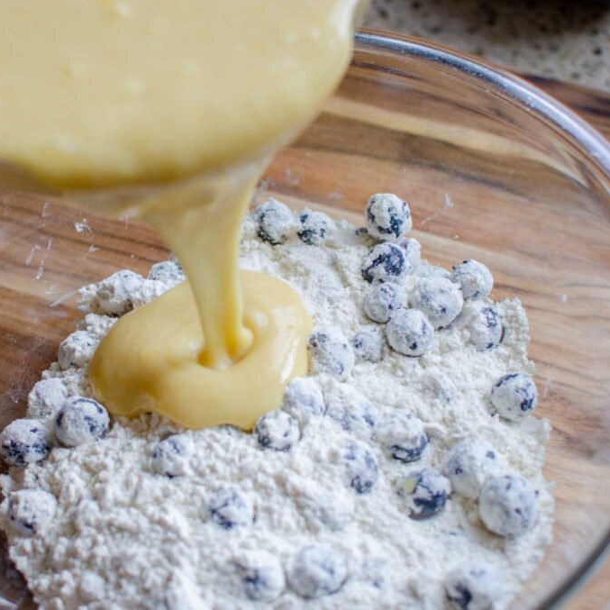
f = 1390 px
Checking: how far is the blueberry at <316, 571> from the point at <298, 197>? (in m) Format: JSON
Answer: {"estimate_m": 0.135}
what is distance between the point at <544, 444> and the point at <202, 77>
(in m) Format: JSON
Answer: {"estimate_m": 0.146}
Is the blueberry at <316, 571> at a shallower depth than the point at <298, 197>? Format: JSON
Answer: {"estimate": true}
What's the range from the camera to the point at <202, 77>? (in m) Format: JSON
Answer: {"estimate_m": 0.268}
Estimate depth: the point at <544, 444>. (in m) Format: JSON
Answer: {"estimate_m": 0.353}
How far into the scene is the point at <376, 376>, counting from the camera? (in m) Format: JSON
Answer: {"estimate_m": 0.361}
